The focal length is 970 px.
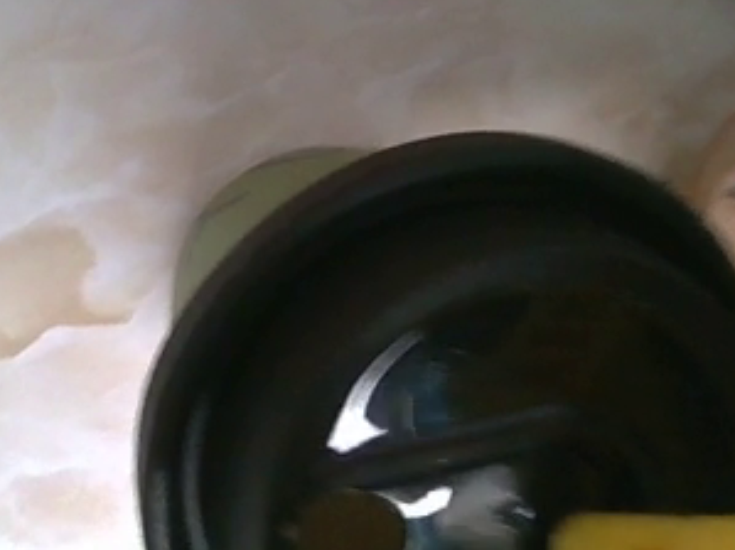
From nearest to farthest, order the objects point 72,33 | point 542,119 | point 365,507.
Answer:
point 365,507 < point 72,33 < point 542,119

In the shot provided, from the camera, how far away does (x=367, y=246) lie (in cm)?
11.4

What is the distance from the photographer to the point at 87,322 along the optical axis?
22.1 centimetres

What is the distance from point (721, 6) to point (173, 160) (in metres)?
0.141

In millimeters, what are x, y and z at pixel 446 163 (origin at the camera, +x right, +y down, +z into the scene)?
(9, -13, 115)

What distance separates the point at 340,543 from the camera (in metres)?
0.111

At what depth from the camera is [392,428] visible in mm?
113

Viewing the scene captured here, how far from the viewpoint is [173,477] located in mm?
116

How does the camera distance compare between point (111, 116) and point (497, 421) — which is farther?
point (111, 116)

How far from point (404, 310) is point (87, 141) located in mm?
132

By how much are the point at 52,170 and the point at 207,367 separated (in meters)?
0.117

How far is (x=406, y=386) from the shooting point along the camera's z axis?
11.3 cm

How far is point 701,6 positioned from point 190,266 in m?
0.141

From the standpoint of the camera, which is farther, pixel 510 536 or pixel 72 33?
pixel 72 33

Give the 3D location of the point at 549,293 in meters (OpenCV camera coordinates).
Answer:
(0.020, 0.002, 0.109)

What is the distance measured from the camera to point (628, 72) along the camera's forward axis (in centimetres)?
24.0

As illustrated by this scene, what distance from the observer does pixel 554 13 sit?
0.764ft

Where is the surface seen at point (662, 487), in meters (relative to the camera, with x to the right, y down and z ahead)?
(0.037, 0.027, 0.122)

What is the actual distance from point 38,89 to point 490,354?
5.43 inches

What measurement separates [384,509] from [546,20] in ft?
0.507

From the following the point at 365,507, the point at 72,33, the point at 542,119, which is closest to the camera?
the point at 365,507

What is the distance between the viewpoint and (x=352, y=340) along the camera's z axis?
104 mm

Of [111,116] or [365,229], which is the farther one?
[111,116]
